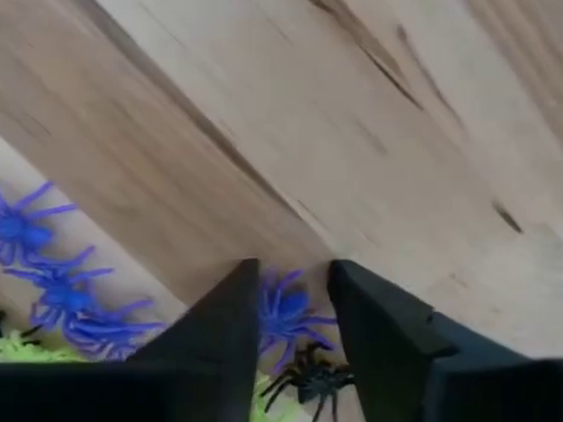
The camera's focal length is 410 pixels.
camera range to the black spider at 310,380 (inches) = 4.7
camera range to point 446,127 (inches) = 3.5
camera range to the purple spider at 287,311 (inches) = 4.4
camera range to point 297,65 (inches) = 3.4
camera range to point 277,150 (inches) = 3.7
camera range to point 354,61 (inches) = 3.3
